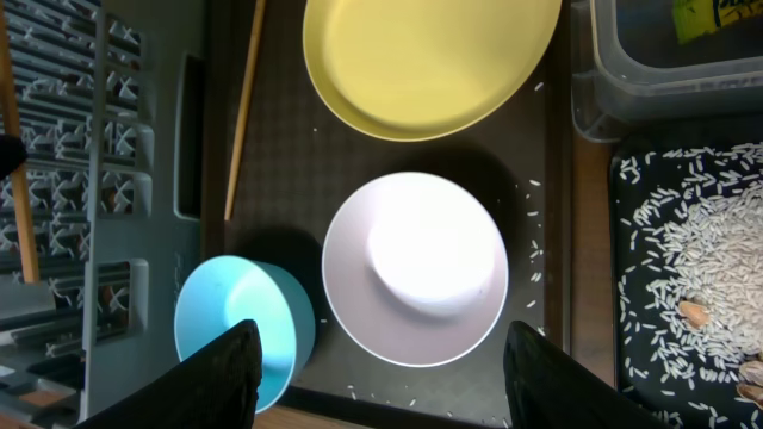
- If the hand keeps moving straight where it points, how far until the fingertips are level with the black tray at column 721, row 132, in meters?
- 0.143 meters
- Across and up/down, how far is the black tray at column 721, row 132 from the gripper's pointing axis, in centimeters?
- right by 19.1 centimeters, then up by 2.3 centimeters
